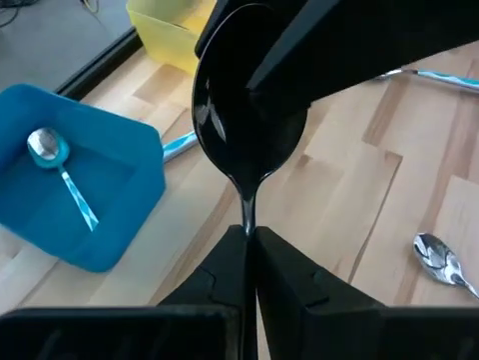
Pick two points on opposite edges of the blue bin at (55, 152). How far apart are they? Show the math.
True span ~ 13.6 cm
Edge pixels: (12, 230), (82, 104)
Span in the image = sqrt((82 - 12)**2 + (230 - 104)**2) = 144 px
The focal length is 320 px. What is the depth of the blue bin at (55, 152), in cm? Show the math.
Distance from the camera = focal length * true span / span in the image = 320 * 13.6 / 144 = 30.2 cm
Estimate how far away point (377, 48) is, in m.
0.076
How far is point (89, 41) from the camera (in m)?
1.972
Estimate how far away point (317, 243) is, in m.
0.276
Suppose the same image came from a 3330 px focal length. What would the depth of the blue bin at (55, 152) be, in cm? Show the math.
Distance from the camera = focal length * true span / span in the image = 3330 * 13.6 / 144 = 314.5 cm
